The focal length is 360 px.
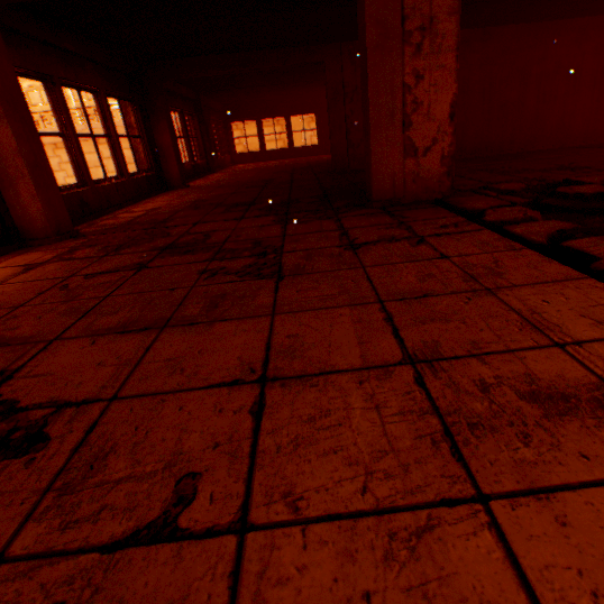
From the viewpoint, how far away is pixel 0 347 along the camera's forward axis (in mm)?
1908

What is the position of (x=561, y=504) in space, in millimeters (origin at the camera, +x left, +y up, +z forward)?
(-583, -452, 781)

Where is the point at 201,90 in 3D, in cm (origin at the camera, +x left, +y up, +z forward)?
(329, 703, 1194)

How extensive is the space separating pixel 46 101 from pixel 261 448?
184 feet

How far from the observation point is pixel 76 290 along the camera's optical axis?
261cm

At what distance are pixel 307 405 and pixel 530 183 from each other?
15.7 ft

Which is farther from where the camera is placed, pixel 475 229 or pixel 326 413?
pixel 475 229

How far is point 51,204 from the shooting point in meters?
4.26

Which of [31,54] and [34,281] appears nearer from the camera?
[34,281]

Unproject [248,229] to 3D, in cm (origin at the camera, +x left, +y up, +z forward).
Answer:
(55, 77, 381)

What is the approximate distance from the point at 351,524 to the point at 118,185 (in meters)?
7.37

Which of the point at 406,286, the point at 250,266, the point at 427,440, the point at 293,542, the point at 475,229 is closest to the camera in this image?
the point at 293,542

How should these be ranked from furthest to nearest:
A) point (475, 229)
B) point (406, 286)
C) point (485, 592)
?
point (475, 229), point (406, 286), point (485, 592)

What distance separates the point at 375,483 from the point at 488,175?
5917mm

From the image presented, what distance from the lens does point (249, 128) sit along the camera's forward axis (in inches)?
1390

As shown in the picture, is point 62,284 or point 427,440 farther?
point 62,284

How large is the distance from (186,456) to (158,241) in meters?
3.09

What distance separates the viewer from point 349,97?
26.4ft

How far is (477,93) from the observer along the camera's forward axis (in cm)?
799

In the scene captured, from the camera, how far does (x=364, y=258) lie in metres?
2.49

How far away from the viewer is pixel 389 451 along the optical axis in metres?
0.98

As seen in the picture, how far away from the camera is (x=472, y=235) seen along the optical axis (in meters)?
2.70

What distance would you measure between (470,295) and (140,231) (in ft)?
12.7
